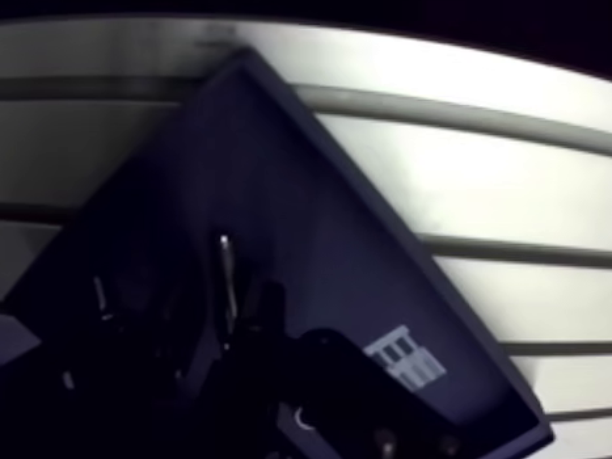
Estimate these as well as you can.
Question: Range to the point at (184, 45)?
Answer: It's about 150 millimetres away.

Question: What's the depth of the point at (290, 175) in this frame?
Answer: Roughly 164 millimetres from the viewpoint.

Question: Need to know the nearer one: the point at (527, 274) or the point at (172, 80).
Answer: The point at (172, 80) is nearer the lens.

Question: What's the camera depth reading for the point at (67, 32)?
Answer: Depth: 146 millimetres.

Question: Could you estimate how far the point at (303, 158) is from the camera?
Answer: I'd say 161 millimetres.

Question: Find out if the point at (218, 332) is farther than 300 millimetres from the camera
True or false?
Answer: False

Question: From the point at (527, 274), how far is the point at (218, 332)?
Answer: About 127 millimetres, straight-line.

